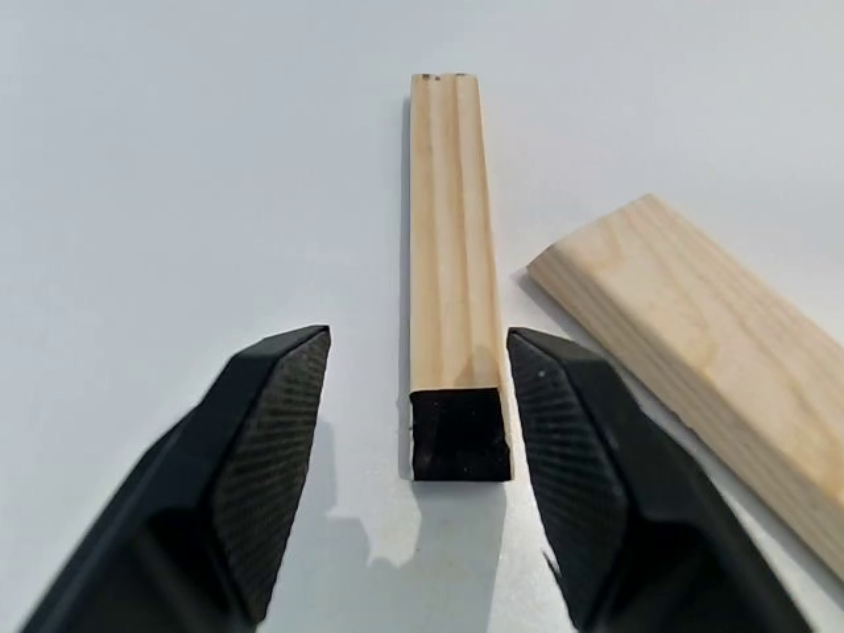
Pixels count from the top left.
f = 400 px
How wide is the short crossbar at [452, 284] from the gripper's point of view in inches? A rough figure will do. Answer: ~1 in
